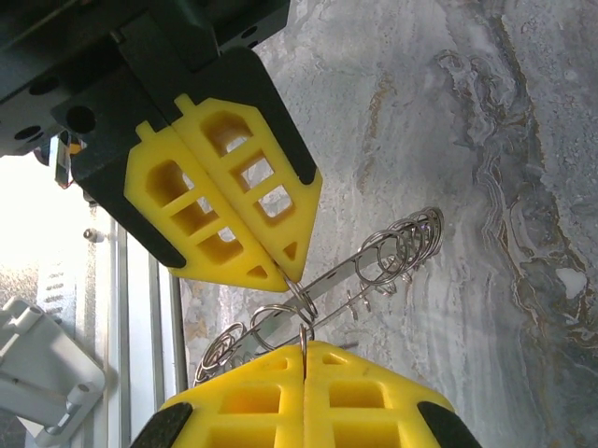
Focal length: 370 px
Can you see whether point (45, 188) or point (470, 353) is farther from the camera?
Point (45, 188).
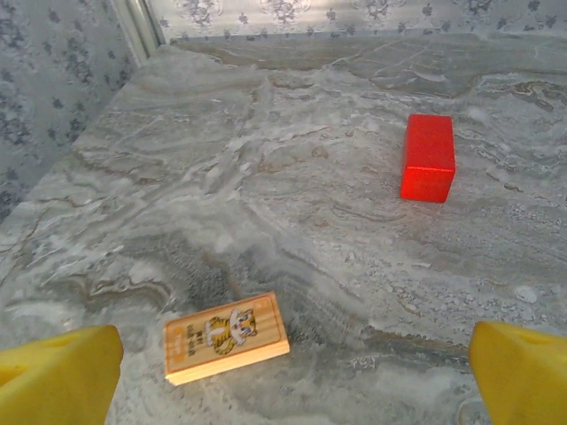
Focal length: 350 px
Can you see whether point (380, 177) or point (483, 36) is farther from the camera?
Point (483, 36).
